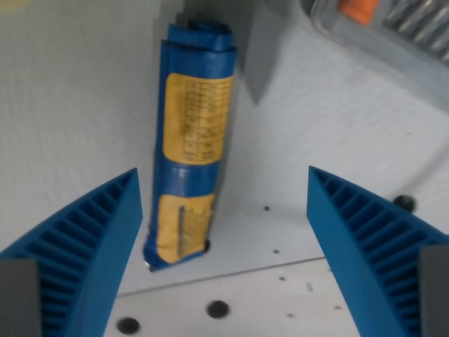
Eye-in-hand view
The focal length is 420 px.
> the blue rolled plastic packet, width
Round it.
4 centimeters.
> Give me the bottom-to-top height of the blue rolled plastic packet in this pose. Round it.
3 centimeters.
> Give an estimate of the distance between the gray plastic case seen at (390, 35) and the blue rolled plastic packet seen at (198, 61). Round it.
10 centimeters.
